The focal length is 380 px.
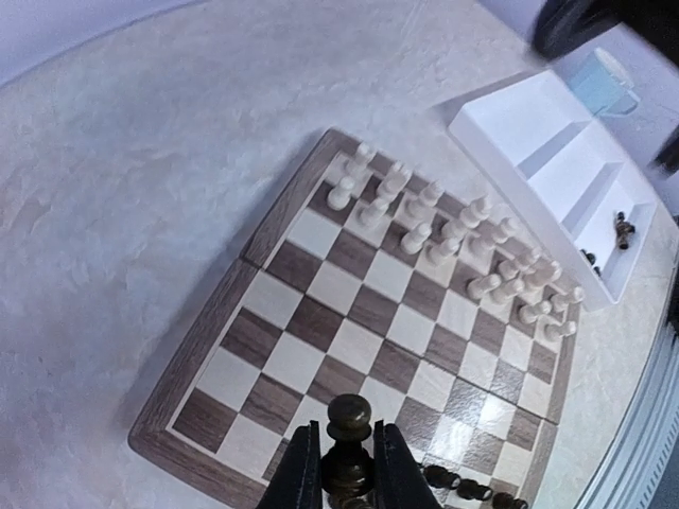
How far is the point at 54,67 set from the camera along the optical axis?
0.290 m

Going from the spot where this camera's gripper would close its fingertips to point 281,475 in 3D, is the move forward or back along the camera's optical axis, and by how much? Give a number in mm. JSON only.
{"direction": "back", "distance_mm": 26}

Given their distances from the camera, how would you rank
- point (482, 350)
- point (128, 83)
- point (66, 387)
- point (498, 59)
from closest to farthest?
point (66, 387) < point (482, 350) < point (128, 83) < point (498, 59)

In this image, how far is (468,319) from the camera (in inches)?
10.63

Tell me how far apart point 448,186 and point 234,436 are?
285 mm

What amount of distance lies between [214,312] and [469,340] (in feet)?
0.595

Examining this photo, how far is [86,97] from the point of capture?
0.288 meters

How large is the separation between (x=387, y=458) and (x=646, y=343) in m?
0.478

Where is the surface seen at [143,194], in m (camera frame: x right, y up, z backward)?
(-0.157, 0.048, -0.268)

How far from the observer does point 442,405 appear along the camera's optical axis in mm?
239

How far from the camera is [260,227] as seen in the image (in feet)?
0.842

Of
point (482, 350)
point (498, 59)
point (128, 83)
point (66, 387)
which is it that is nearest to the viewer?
point (66, 387)

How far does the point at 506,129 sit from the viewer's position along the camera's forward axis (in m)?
0.413

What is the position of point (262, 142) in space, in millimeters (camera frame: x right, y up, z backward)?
(-69, 99, -315)

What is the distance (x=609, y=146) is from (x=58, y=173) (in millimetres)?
691

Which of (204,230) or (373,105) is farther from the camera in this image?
(373,105)

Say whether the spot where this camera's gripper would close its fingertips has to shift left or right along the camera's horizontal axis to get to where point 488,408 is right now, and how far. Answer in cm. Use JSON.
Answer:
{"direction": "right", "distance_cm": 10.8}

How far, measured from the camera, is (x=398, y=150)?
352 millimetres

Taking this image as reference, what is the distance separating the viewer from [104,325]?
0.224 meters

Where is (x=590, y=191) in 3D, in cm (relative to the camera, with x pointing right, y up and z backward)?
(33.6, 8.6, -42.2)

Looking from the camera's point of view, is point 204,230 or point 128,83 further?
point 128,83

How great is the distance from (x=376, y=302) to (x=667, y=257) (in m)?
0.538

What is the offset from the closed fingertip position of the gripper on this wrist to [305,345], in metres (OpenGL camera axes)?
(-0.024, -0.006, -0.139)

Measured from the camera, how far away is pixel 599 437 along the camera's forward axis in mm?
289

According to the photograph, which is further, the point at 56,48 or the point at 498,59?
the point at 498,59

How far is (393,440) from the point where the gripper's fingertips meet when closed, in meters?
0.019

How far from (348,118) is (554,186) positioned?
261 millimetres
